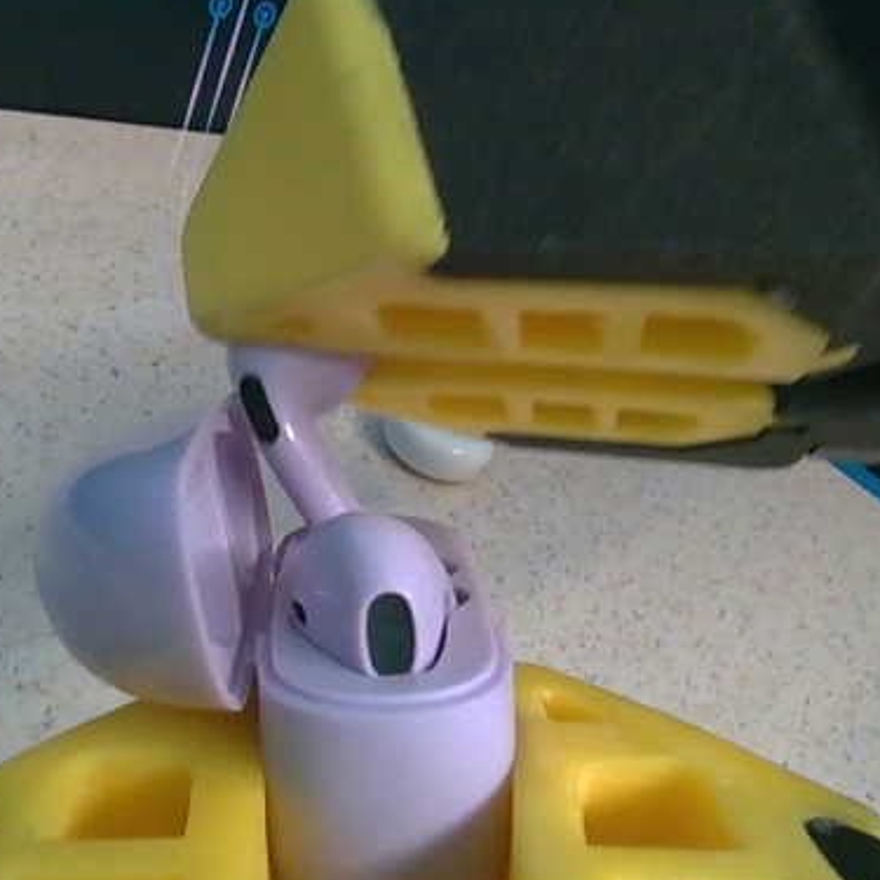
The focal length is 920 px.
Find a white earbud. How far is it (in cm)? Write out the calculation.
Pixel: (369, 594)
Edge pixels: (294, 558), (444, 625)
Size in pixels = √((444 - 294)² + (625 - 558)²) = 164 px
Real size ≈ 1.3 cm
Depth = focal length × real size / size in pixels = 920 × 1.3 / 164 = 7.3 cm
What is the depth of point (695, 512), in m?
0.456
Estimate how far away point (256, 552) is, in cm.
8.5
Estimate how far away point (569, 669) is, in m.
0.320
